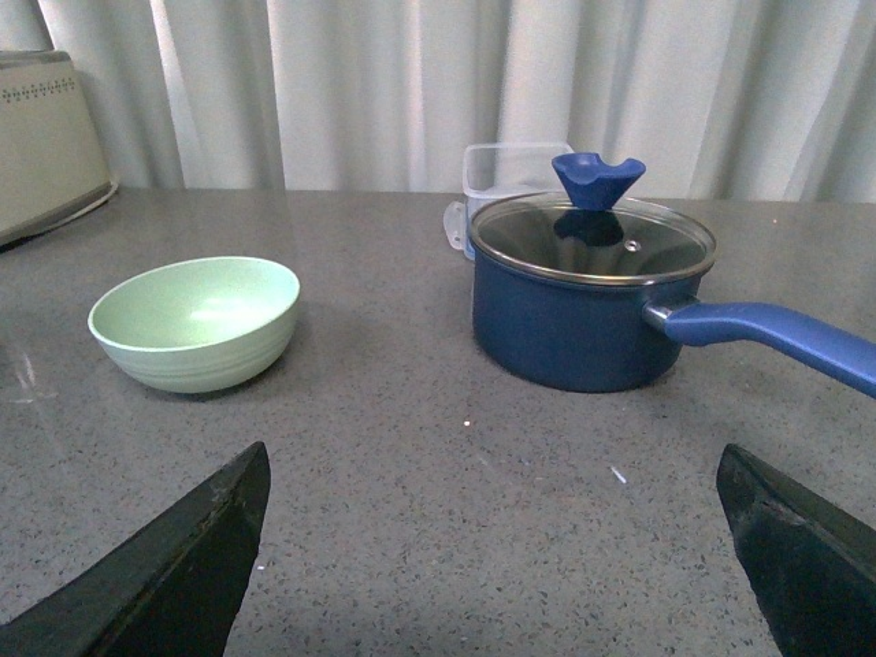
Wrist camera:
Input: Camera view: the long blue handle at (835, 352) left or right of the gripper?
[A] left
[B] right
Output: B
Input: Does the dark blue saucepan at (585, 307) sit on the left-hand side of the gripper in this picture?
[A] No
[B] Yes
Output: A
Input: How much does the wrist need to advance for the fingertips to be even with the dark blue saucepan at (585, 307)?
[A] 8.1 centimeters
[B] 22.1 centimeters
[C] 13.3 centimeters
[D] 36.5 centimeters
Output: B
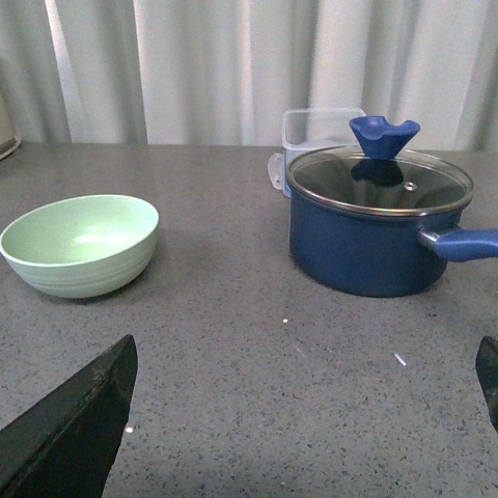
Input: Camera view: the dark blue saucepan at (376, 230) left or right of the gripper?
[A] right
[B] left
Output: A
Input: Does the green bowl at (79, 246) sit on the left-hand side of the gripper in this picture?
[A] No
[B] Yes
Output: B
Input: How much does the wrist need to advance for the fingertips to be even with the dark blue saucepan at (376, 230)?
[A] 37.9 centimeters
[B] 12.9 centimeters
[C] 22.1 centimeters
[D] 65.1 centimeters
Output: C
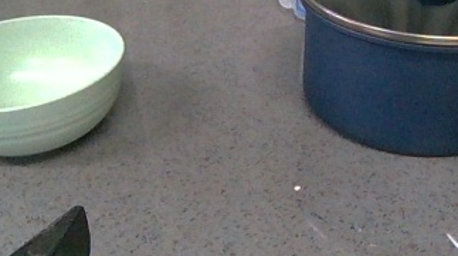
Input: Camera view: the dark blue saucepan at (423, 67) left or right of the gripper?
[A] right
[B] left
Output: A
Input: Does the green bowl at (13, 88) sit on the left-hand side of the gripper in this picture?
[A] Yes
[B] No
Output: A
Input: How much does the wrist need to advance for the fingertips to be even with the green bowl at (13, 88)?
[A] 14.4 centimeters
[B] 20.5 centimeters
[C] 29.1 centimeters
Output: C
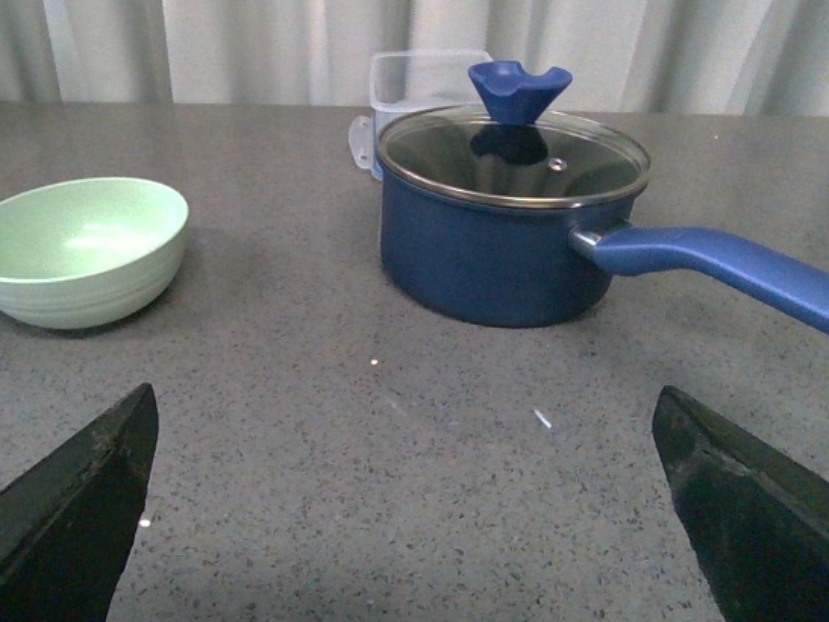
Input: Camera view: the long blue handle at (776, 279) left or right of the gripper?
[A] right
[B] left
Output: A
Input: Does the dark blue saucepan at (506, 231) sit on the left-hand side of the gripper in this picture?
[A] No
[B] Yes
Output: A
Input: How much does the wrist need to advance for the fingertips to be even with the long blue handle at (776, 279)?
[A] 13.6 centimeters
[B] 25.5 centimeters
Output: A
